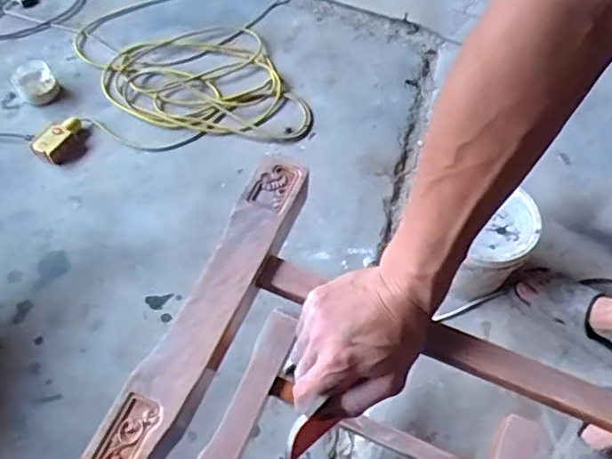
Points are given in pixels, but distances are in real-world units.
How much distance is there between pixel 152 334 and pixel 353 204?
486 millimetres

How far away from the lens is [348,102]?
53.54 inches

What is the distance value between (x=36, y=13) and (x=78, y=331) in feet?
3.02

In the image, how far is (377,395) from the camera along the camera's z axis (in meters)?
0.44

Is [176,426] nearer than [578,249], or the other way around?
[176,426]

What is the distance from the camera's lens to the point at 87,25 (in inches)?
58.52

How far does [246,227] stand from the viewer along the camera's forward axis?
20.18 inches

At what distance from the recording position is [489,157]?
357 mm

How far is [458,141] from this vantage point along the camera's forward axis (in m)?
0.36

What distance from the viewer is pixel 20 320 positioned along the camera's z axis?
1058 millimetres

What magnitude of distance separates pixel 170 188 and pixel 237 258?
2.580 feet

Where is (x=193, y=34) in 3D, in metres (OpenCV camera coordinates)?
(-0.294, -0.511, 1.484)

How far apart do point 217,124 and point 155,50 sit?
302mm

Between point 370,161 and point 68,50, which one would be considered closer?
point 370,161

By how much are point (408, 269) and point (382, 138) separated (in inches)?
36.32

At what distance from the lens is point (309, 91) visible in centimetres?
139.0

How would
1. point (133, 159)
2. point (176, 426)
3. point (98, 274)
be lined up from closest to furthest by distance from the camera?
point (176, 426) < point (98, 274) < point (133, 159)

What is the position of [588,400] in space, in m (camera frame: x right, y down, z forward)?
(0.224, 0.136, 0.450)

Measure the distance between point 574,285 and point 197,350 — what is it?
2.737ft

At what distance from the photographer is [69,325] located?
106.1cm

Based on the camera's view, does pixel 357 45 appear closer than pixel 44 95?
No

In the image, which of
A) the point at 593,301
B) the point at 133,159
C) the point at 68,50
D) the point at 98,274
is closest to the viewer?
the point at 593,301

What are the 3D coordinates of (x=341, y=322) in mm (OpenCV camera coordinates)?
(27, 73, 444)
